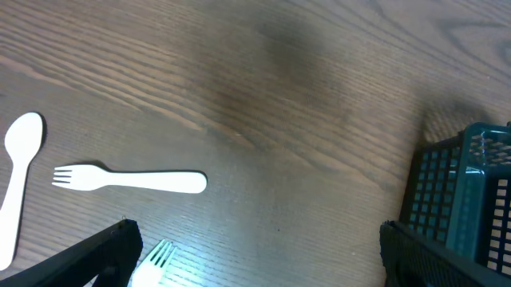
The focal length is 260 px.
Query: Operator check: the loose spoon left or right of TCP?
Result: Relative to the gripper, the loose spoon is on the left.
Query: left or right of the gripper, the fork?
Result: From the hand's current position, the fork is to the left.
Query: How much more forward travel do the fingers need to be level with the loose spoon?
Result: The axial distance from the jaws to the loose spoon is 16.6 cm.
